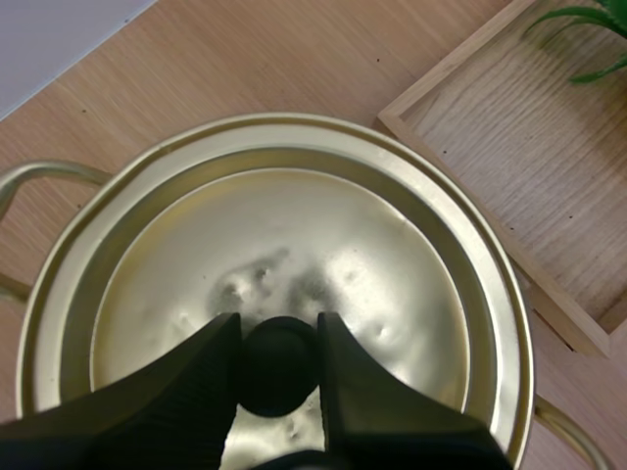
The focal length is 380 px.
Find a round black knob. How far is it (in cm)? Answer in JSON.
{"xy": [276, 370], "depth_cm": 11.3}
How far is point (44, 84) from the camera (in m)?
0.219
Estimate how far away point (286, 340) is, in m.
0.115
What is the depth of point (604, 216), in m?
0.202
